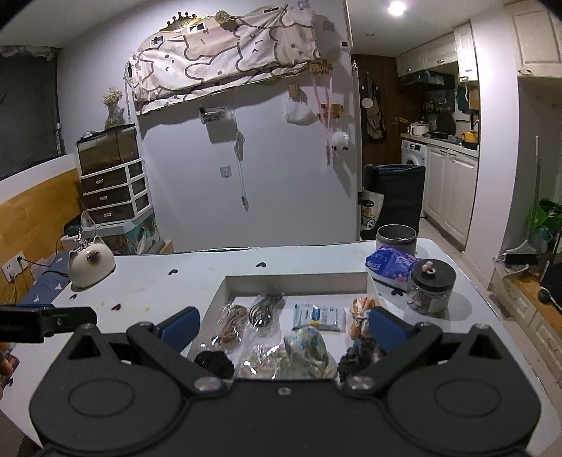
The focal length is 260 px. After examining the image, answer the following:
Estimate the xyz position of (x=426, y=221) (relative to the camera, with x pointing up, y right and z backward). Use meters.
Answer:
(0.255, 1.566, -2.625)

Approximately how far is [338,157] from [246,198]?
20.59 inches

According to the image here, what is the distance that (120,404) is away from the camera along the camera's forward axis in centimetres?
4.0

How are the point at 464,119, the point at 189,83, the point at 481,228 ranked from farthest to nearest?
1. the point at 464,119
2. the point at 481,228
3. the point at 189,83

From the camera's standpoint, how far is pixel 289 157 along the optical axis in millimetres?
1259

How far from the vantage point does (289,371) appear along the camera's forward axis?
1.177 feet

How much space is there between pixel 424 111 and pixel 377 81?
744 millimetres

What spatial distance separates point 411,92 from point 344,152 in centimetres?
260.9

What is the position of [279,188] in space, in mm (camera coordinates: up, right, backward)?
(286, -36, -1333)

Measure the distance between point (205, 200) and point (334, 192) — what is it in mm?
697

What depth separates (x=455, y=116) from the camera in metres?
2.257

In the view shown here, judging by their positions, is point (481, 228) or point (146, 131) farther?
point (481, 228)

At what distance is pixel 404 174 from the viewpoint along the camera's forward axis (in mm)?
1314

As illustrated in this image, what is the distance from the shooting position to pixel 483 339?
67 mm

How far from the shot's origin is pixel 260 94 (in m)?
1.109

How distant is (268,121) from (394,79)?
8.825ft

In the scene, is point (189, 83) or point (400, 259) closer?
point (400, 259)

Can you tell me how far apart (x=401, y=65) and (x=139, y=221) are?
334.0cm

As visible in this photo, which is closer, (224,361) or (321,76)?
(224,361)

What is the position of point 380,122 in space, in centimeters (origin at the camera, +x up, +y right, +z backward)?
(159.5, 123.3, -301.4)

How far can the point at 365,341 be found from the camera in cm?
36.0

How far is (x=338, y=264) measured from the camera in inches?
26.68

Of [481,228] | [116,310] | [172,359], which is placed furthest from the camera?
[481,228]
